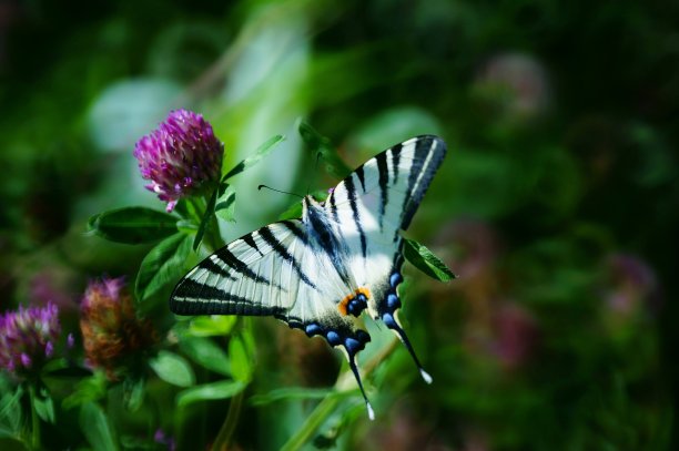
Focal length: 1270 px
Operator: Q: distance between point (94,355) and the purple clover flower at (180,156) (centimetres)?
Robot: roughly 4.7cm
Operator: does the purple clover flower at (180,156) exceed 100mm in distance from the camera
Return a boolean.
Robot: true
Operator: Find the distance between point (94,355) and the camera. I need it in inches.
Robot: roughly 10.6in
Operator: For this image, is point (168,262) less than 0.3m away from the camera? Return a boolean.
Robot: true
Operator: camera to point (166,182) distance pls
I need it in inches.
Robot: roughly 10.2in
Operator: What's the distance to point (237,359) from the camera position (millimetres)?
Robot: roughly 265mm
